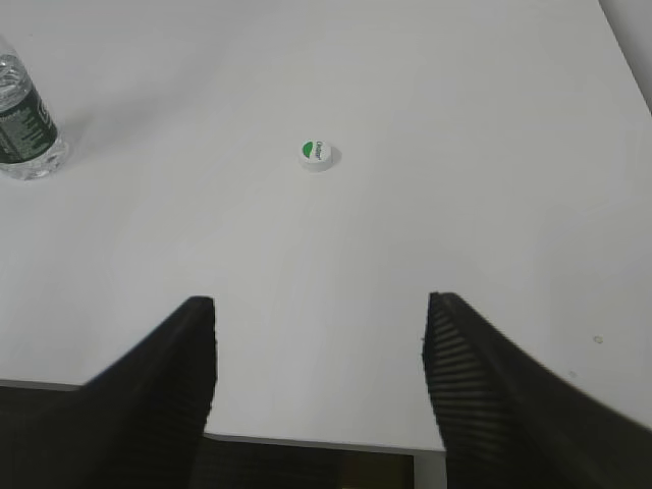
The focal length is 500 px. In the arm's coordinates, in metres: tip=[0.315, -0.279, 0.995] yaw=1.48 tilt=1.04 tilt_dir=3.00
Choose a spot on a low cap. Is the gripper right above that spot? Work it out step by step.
Low cap: pixel (317, 156)
Spot straight below the gripper: (291, 484)
Error right in the picture ≈ 0.017 m
Error up in the picture ≈ 0.263 m
Picture right, in the arm's axes = (cos(yaw), sin(yaw)) = (cos(1.48), sin(1.48)) = (0.091, 0.996)
Picture up, in the arm's axes = (-sin(yaw), cos(yaw)) = (-0.996, 0.091)
Move = error right * picture right + error up * picture up = 0.017 * (0.091, 0.996) + 0.263 * (-0.996, 0.091) = (-0.260, 0.041) m
Goal = tip + move = (0.315, -0.279) + (-0.260, 0.041) = (0.055, -0.238) m
Distance to move = sqrt((-0.260)^2 + 0.041^2) = 0.263 m
Lined up (within 0.02 m)? 0.263 >= 0.02, so no
